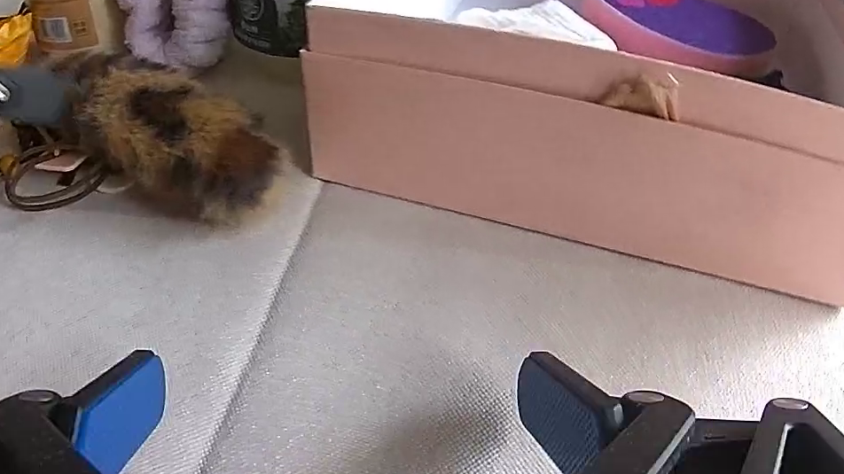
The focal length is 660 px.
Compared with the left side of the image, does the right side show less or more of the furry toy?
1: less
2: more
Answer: 1
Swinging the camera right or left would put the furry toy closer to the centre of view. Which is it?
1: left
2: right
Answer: 1
